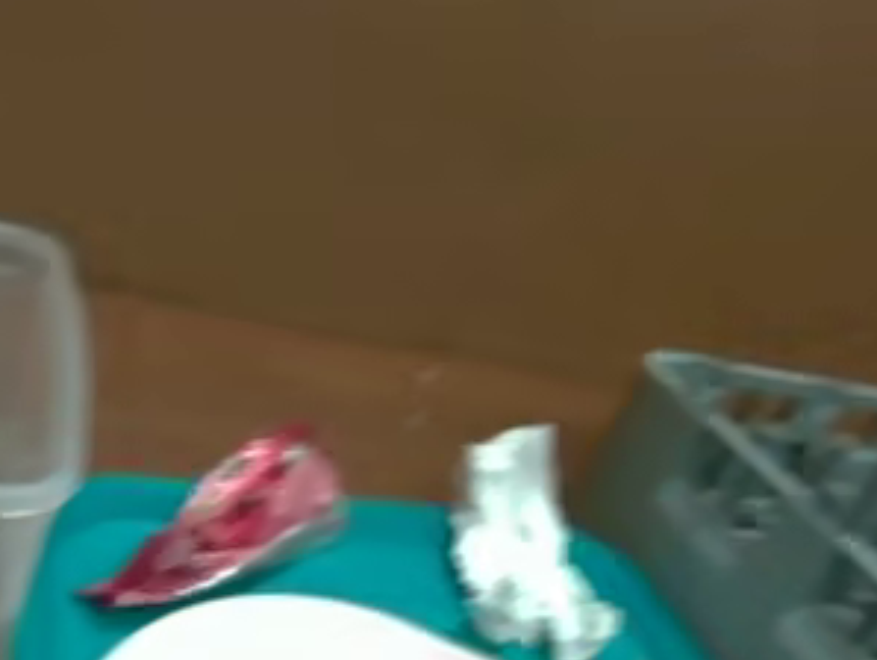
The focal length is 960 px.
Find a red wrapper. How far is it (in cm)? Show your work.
Location: (263, 508)
Edges: (83, 592), (333, 467)
Apparent size = √((333 − 83)² + (592 − 467)²) = 280 px
True size ≈ 12.3 cm
Depth = focal length × true size / apparent size = 960 × 12.3 / 280 = 42.2 cm
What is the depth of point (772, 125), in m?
0.654
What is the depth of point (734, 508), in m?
0.457
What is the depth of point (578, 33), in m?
0.588
